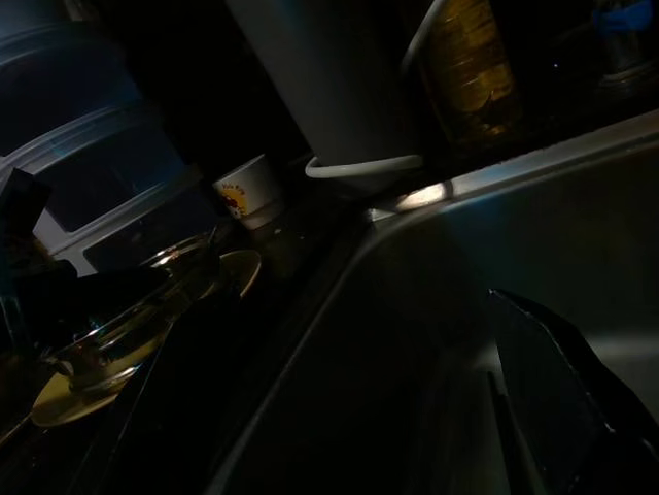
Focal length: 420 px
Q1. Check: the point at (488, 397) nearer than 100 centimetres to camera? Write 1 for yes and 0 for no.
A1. 1

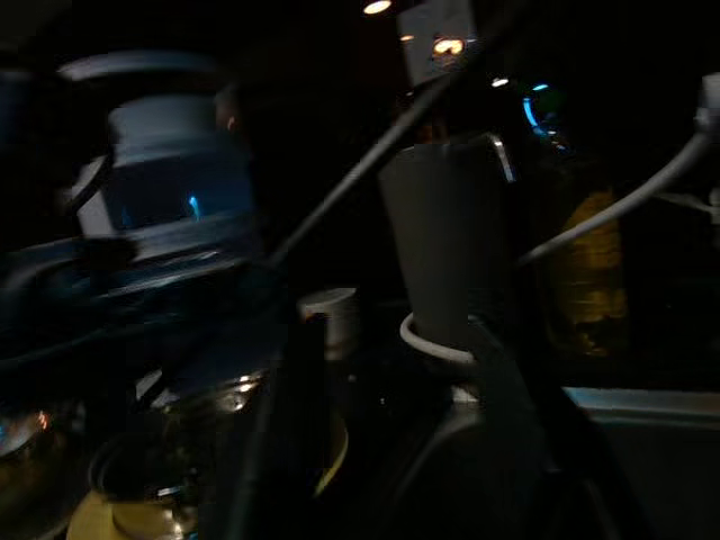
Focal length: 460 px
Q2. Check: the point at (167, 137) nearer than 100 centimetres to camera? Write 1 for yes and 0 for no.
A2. 1

